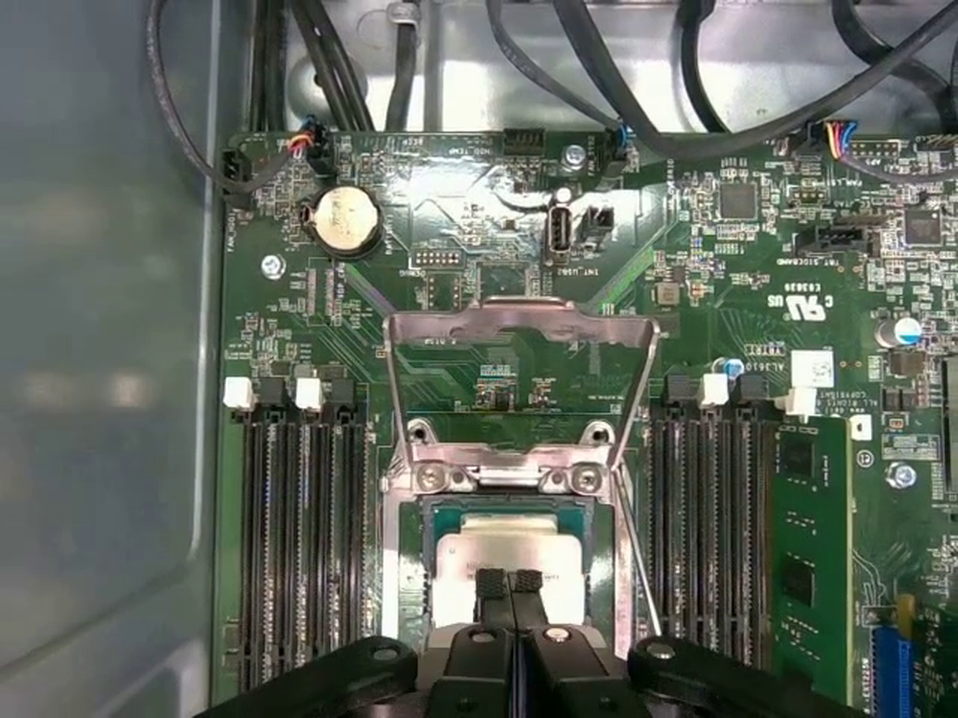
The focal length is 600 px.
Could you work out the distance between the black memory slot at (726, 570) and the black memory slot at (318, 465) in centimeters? About 12.7 cm, straight-line.
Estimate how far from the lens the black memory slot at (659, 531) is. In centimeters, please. Close to 17.9 cm.
